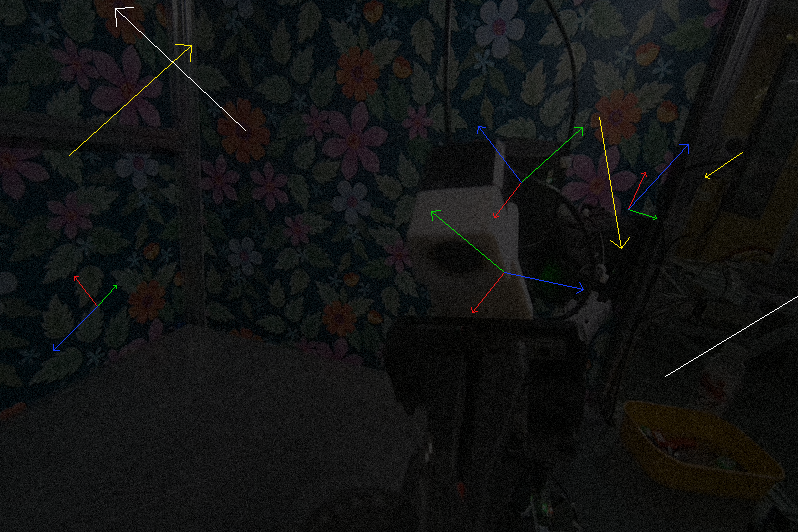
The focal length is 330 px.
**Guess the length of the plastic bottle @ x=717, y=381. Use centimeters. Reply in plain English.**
15.3 centimetres end to end.

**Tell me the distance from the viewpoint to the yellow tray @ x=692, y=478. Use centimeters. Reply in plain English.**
Its depth is about 57.3 centimetres.

